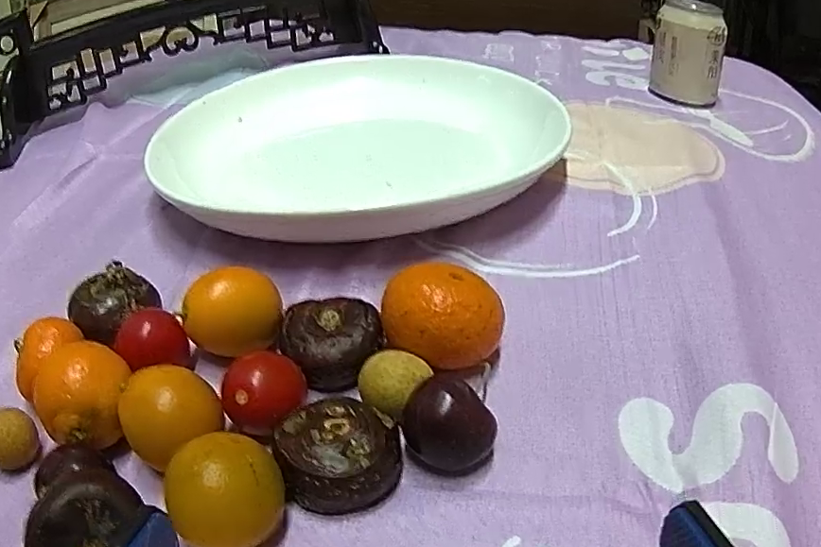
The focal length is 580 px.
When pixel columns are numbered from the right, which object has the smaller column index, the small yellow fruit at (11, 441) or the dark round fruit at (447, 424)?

the dark round fruit

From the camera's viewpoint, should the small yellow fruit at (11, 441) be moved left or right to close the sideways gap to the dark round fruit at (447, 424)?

right

